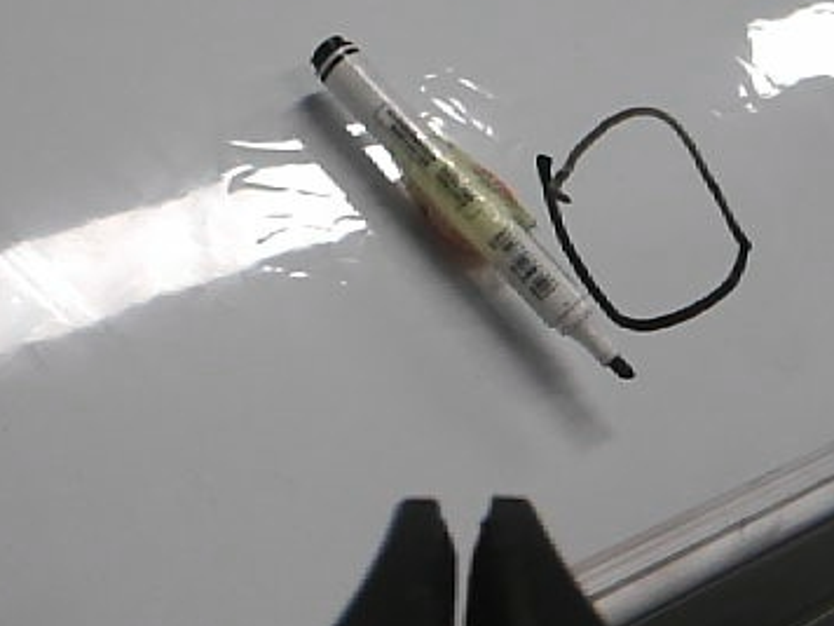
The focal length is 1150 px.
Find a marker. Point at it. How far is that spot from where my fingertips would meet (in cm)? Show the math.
Where the fingertips would meet: pixel (459, 581), depth ≈ 11.6 cm
Marker: pixel (443, 177), depth ≈ 33.3 cm
Ahead = object depth − fingertip depth = 33.3 − 11.6 = 21.7 cm
Right of the fingertips ≈ -0.5 cm
Down from the fingertips ≈ -5.5 cm
Straight-line distance = √(ahead² + right² + down²) = √(21.7² + (-0.5)² + (-5.5)²) = 22.4 cm
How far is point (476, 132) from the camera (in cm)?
38.3
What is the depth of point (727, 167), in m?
0.42
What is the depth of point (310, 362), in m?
0.32
